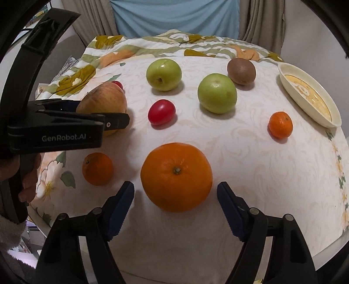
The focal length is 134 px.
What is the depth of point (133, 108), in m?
0.188
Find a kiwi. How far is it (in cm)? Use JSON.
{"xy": [241, 71], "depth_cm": 16.6}
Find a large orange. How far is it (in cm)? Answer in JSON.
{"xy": [176, 176], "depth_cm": 8.9}
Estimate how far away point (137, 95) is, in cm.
20.2
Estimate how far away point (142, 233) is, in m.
0.107
